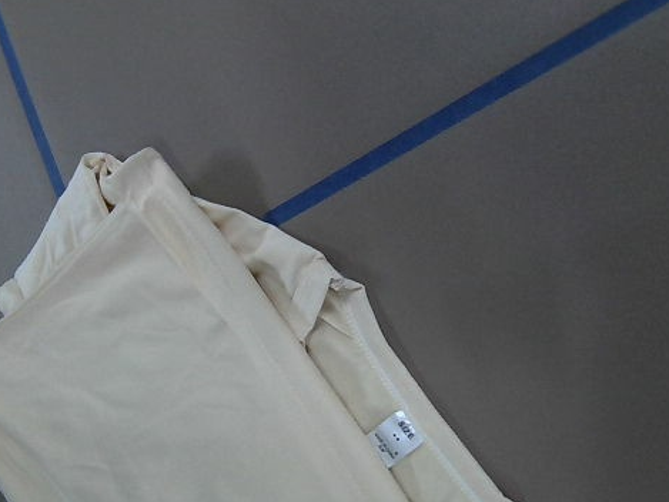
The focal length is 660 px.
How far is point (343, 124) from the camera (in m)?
0.344
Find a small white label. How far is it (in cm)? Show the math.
Location: (395, 439)
Endpoints: (378, 450), (411, 425)
Size in pixels = sqrt((411 - 378)^2 + (450 - 425)^2) = 41 px
Actual size ≈ 2.3 cm
Depth = focal length * actual size / size in pixels = 660 * 2.3 / 41 = 37.0 cm
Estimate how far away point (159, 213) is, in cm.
37.3
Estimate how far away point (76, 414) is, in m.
0.429
